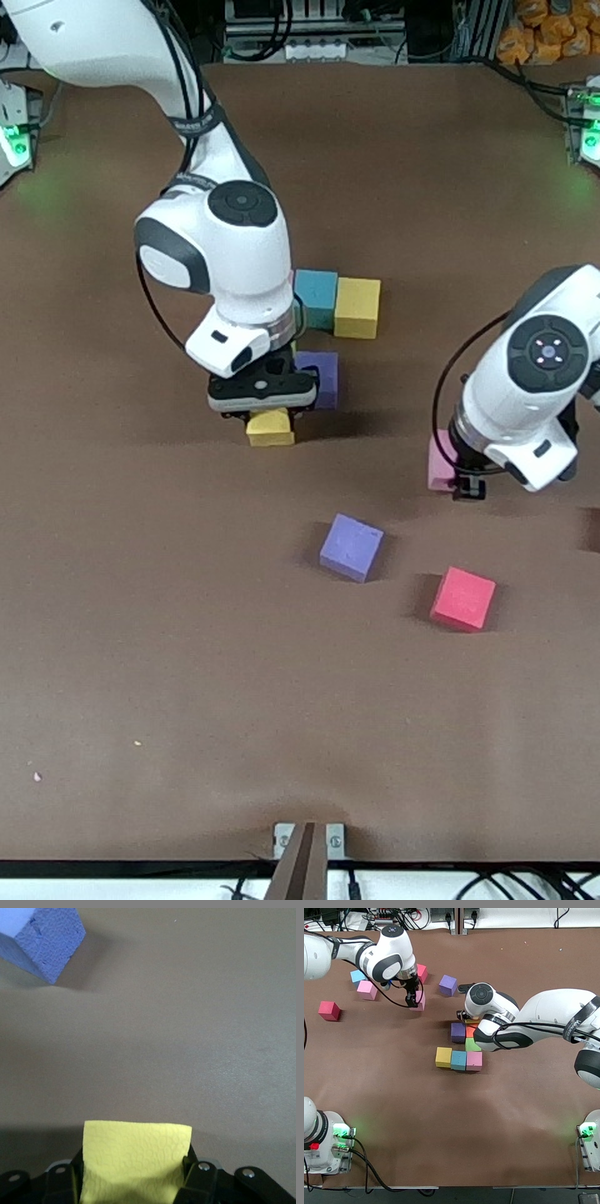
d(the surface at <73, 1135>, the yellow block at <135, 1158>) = 3.3 in.
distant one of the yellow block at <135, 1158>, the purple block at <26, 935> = The purple block.
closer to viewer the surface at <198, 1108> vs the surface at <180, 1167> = The surface at <180, 1167>.
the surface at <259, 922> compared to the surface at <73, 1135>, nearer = The surface at <73, 1135>.
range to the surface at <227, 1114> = 7.3 in.
